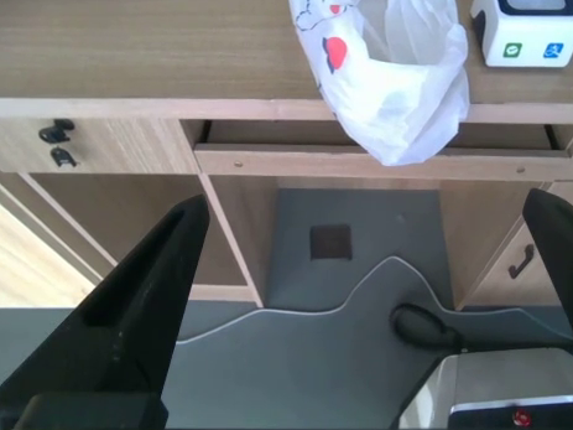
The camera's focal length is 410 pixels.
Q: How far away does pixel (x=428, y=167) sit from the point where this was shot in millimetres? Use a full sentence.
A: Looking through the camera, pixel (x=428, y=167) is about 528 mm away.
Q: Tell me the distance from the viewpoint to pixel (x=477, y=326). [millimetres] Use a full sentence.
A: From where the picture was taken, pixel (x=477, y=326) is about 976 mm away.
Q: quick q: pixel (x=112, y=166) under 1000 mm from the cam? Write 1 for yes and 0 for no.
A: 1
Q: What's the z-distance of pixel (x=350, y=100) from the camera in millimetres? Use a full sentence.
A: Seen from the camera, pixel (x=350, y=100) lies at a depth of 351 mm.
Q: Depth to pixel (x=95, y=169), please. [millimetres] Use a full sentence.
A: Pixel (x=95, y=169) has a depth from the camera of 591 mm.
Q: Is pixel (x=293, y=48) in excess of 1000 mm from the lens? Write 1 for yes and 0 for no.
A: 0
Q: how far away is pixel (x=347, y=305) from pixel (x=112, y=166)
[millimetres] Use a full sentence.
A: The actual distance between pixel (x=112, y=166) and pixel (x=347, y=305) is close to 669 mm.
